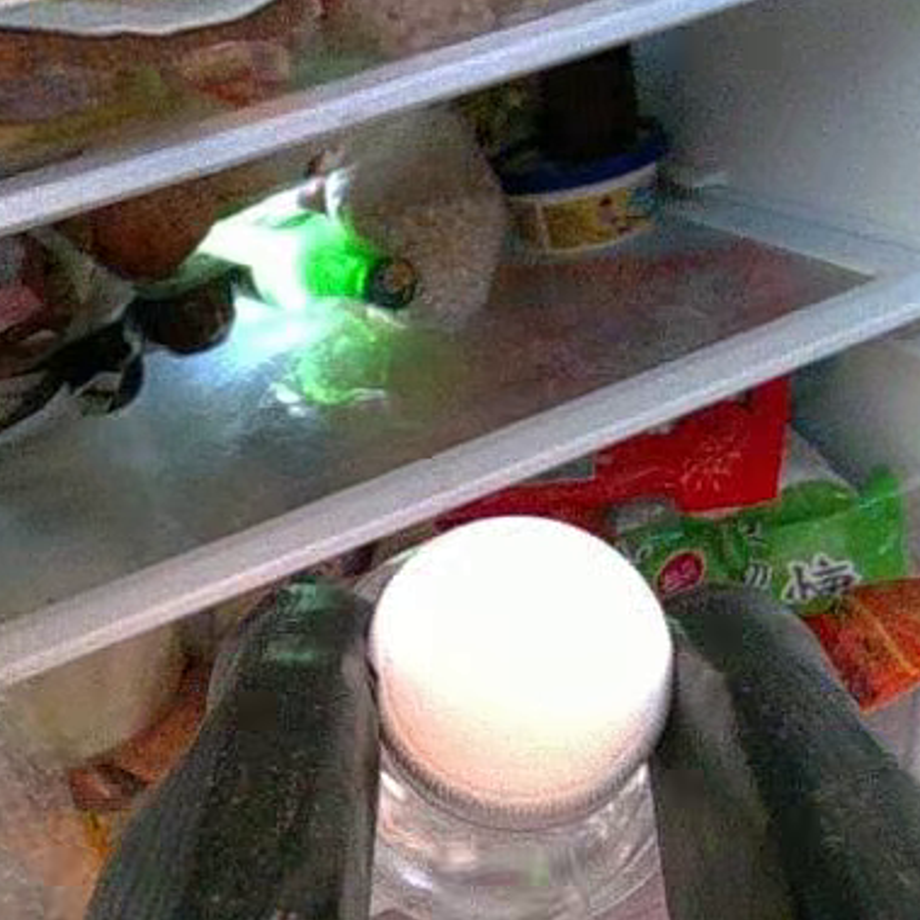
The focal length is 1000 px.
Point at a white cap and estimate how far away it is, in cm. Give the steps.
Location: (520, 637)
Opposite edges: (502, 518), (546, 823)
Span in pixels = sqrt((546 - 502)^2 + (823 - 518)^2) = 308 px
Actual span ≈ 2.8 cm
Distance from the camera = focal length * actual span / span in pixels = 1000 * 2.8 / 308 = 9.1 cm
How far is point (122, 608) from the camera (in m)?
0.390
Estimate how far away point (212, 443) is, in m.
0.527
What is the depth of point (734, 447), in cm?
50.7
